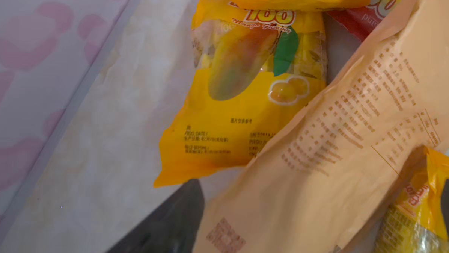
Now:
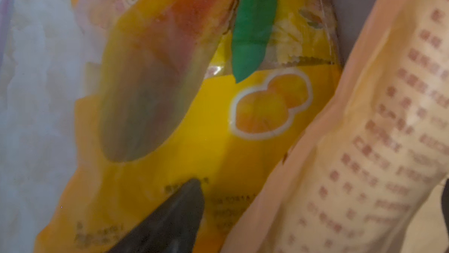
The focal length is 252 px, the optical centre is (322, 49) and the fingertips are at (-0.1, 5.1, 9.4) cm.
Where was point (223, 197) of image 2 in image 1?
[256, 132]
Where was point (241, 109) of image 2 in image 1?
[274, 89]
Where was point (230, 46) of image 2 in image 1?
[272, 60]
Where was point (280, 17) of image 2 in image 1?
[299, 51]
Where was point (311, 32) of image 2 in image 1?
[313, 62]
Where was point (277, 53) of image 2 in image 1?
[295, 68]
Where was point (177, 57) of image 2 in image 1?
[247, 59]
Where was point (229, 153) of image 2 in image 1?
[265, 109]
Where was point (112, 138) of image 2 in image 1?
[214, 88]
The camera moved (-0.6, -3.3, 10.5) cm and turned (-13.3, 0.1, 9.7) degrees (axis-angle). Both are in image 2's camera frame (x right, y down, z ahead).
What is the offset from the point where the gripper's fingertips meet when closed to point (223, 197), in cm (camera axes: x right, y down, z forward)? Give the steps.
In image 1: (256, 132)
Lens distortion: small
Corrected for the turn = (256, 132) rotated by (13.3, -0.1, -9.7) degrees = (268, 80)
Disparity in y = 80 - 197 = -117 px
Pixels from centre = 80 - 49 = 31 px
Depth = (focal length * move down - pixels from centre * move ahead) / disparity = (252 * (-3.3) - 31 * 10.5) / (-117) = (-831.6 - 325.5) / (-117) = -1157.1 / (-117) = 9.9 cm
Right of the camera ~ -3.9 cm
Down from the camera ~ 5.5 cm
From the fingertips = (right, down, depth) - fingertips = (-3.9, 5.5, 9.9) - (-0.1, 5.1, 9.4) = (-3.8, 0.4, 0.5) cm
If I closed now, would that point be between the fingertips? maybe
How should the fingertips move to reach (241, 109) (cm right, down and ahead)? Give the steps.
In image 1: (274, 89)
Lens distortion: small
Corrected for the turn = (274, 89) rotated by (13.3, -0.1, -9.7) degrees = (277, 38)
Disparity in y = 38 - 109 = -71 px
Pixels from centre = 38 - 49 = -11 px
Depth = (focal length * move down - pixels from centre * move ahead) / disparity = (252 * (-3.3) - (-11) * 10.5) / (-71) = (-831.6 - (-115.5)) / (-71) = -716.1 / (-71) = 10.1 cm
Right of the camera ~ -3.2 cm
Down from the camera ~ 2.2 cm
From the fingertips = (right, down, depth) - fingertips = (-3.2, 2.2, 10.1) - (-0.1, 5.1, 9.4) = (-3.1, -2.9, 0.7) cm
If I closed now, would that point be between the fingertips? no
